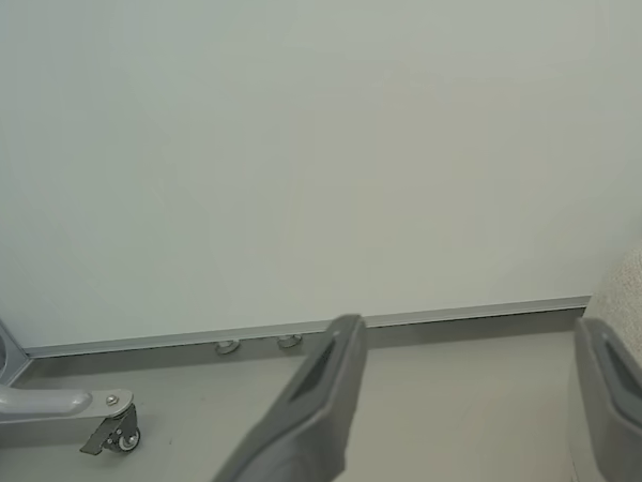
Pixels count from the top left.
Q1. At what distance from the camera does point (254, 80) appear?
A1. 61.1 cm

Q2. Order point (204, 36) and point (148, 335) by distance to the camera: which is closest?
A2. Point (204, 36)

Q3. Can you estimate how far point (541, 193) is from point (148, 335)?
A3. 59.3 cm

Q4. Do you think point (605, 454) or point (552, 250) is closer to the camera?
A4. Point (605, 454)

